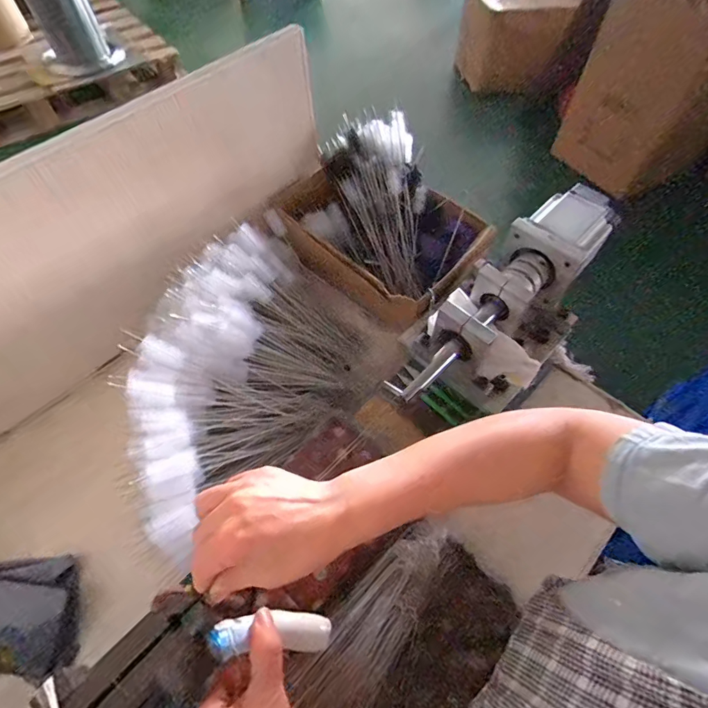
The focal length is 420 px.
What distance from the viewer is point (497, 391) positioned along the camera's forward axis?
0.476m

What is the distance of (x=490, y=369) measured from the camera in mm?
491

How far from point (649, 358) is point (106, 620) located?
2.181ft

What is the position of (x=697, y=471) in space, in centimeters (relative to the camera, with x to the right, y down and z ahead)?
(20.2, 6.9, 24.6)

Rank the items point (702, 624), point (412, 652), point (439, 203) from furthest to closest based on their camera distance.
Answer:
point (439, 203), point (412, 652), point (702, 624)

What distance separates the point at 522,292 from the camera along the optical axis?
0.432 m

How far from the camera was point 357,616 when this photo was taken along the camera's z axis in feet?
1.365

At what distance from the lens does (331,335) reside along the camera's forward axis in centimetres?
58.5

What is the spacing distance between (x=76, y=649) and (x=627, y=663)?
0.494 m

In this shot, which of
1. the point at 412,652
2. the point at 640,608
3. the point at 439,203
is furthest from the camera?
the point at 439,203

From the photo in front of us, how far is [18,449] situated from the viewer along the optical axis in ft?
1.874

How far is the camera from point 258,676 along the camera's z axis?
305 millimetres

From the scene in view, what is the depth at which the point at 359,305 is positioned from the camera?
630 mm

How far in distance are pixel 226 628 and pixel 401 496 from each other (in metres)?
0.169

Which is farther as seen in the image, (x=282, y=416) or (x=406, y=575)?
(x=282, y=416)

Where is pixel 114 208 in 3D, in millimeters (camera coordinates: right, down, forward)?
(-303, -185, 542)

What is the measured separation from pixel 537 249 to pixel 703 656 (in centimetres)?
37.7

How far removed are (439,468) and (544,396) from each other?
0.327 meters

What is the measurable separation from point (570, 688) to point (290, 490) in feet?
0.665

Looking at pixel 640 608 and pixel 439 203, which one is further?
pixel 439 203

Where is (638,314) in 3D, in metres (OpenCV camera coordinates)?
(0.297, -0.042, 0.439)

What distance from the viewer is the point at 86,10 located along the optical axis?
6.852 ft

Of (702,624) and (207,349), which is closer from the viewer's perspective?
(702,624)
